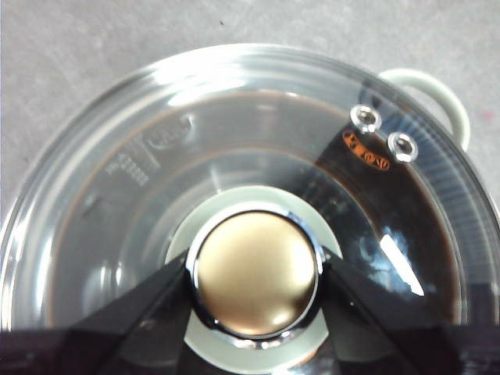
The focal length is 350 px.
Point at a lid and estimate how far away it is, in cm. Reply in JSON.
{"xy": [214, 129], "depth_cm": 17.6}
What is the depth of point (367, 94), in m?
0.175
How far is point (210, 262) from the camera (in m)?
0.105
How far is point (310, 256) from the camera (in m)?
0.107
